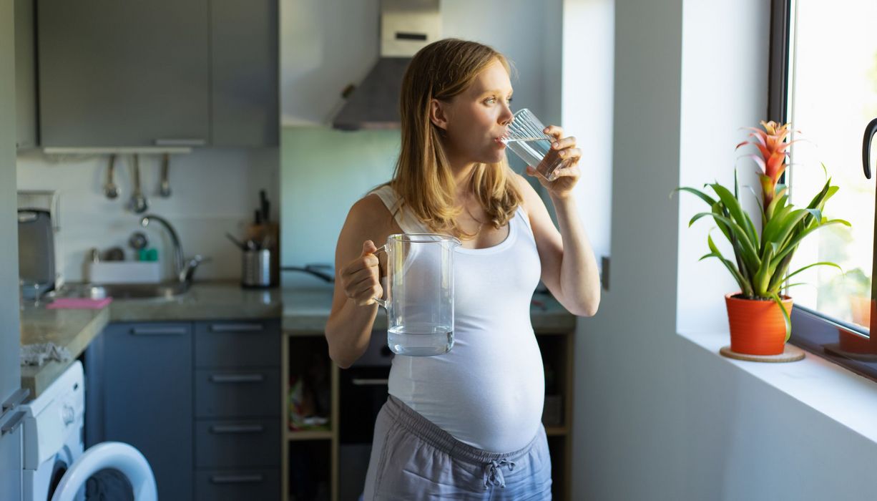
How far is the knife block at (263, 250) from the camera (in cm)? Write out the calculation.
Edge pixels: (261, 223), (261, 288)
Real span: about 25.9 cm
Span in pixels = 288 - 223 = 65 px
Focal length: about 890 px
Distance from the camera = focal length * real span / span in pixels = 890 * 25.9 / 65 = 354.6 cm
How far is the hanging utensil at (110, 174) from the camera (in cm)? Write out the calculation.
Edge pixels: (109, 154), (112, 199)
Real span: about 18.2 cm
Span in pixels = sqrt((112 - 109)^2 + (199 - 154)^2) = 45 px
Distance from the camera = focal length * real span / span in pixels = 890 * 18.2 / 45 = 360.0 cm
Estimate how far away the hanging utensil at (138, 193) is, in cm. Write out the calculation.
Edge pixels: (132, 156), (144, 213)
Real span: about 23.4 cm
Span in pixels = sqrt((144 - 132)^2 + (213 - 156)^2) = 58 px
Distance from the camera = focal length * real span / span in pixels = 890 * 23.4 / 58 = 359.1 cm
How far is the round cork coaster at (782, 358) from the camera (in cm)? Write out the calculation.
Edge pixels: (720, 354), (806, 354)
Real span: about 16.3 cm
Span in pixels = 806 - 720 = 86 px
Distance from the camera = focal length * real span / span in pixels = 890 * 16.3 / 86 = 168.7 cm
